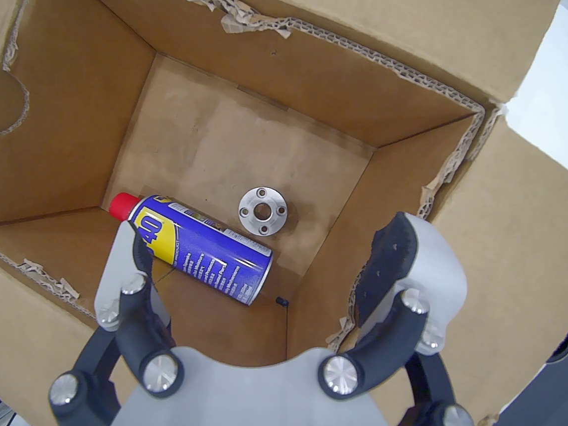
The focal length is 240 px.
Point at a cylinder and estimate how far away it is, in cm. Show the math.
Pixel: (204, 249)
Edge pixels: (174, 267), (201, 214)
Apparent size = √((201 - 174)² + (267 - 214)²) = 59 px
Real size ≈ 6.2 cm
Distance from the camera = focal length × real size / apparent size = 240 × 6.2 / 59 = 25.2 cm
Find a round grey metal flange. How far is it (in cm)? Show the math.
Pixel: (261, 207)
Edge pixels: (239, 208), (287, 213)
Apparent size = √((287 - 239)² + (213 - 208)²) = 48 px
Real size ≈ 5.5 cm
Distance from the camera = focal length × real size / apparent size = 240 × 5.5 / 48 = 27.5 cm
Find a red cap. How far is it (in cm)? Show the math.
Pixel: (122, 205)
Edge pixels: (114, 217), (130, 194)
Apparent size = √((130 - 114)² + (217 - 194)²) = 28 px
Real size ≈ 3.0 cm
Distance from the camera = focal length × real size / apparent size = 240 × 3.0 / 28 = 25.7 cm
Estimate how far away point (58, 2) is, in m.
0.162
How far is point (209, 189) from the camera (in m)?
0.295
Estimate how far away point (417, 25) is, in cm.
10.8
